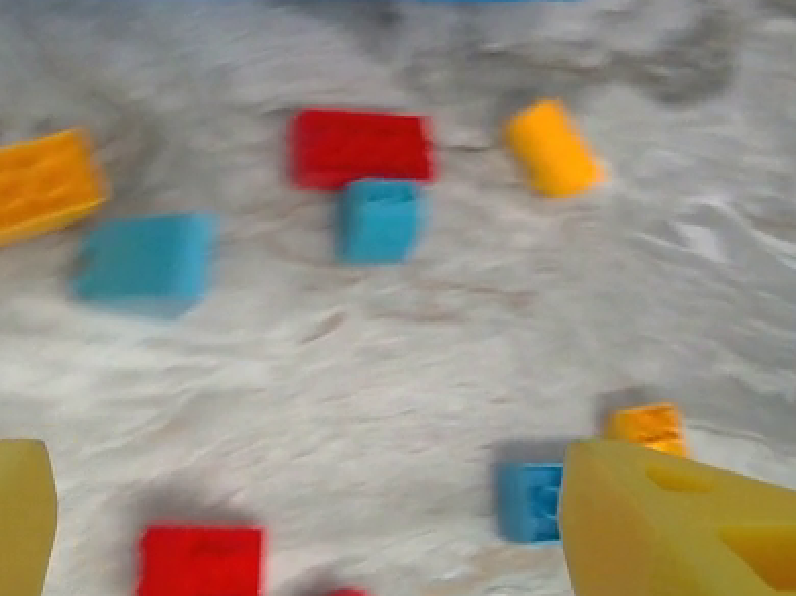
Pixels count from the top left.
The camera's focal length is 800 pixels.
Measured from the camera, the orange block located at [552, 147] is 389 mm away.
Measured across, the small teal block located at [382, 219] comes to 36 mm.
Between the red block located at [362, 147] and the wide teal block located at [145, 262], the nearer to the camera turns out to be the wide teal block.
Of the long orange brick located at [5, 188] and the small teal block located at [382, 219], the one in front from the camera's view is the long orange brick.
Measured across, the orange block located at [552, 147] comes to 33 mm.
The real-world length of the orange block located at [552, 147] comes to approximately 49 mm.
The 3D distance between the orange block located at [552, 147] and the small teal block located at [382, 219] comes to 104 mm.
